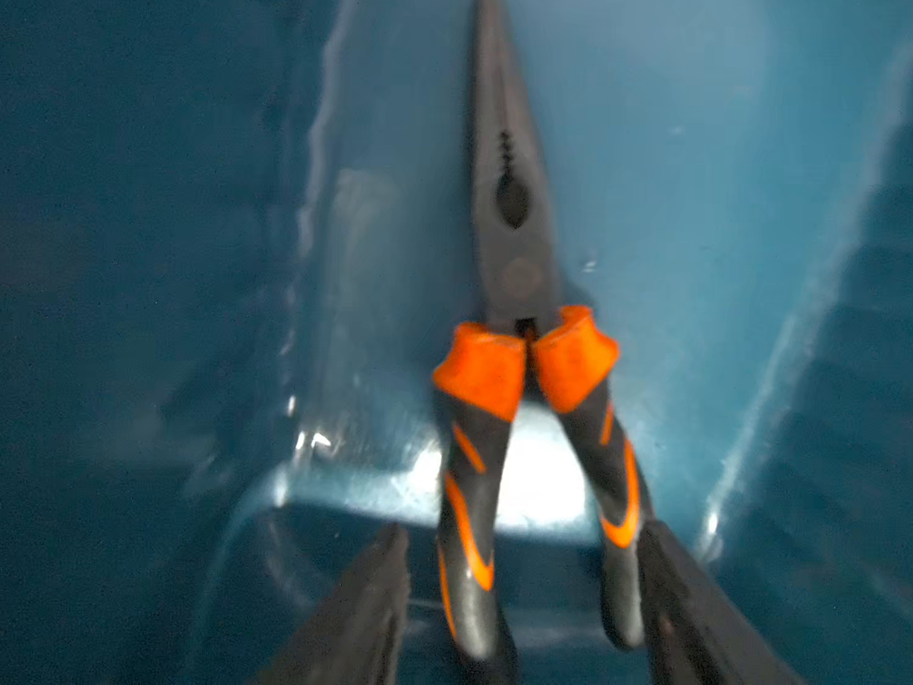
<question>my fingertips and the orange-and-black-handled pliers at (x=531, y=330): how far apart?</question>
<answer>4.6cm</answer>
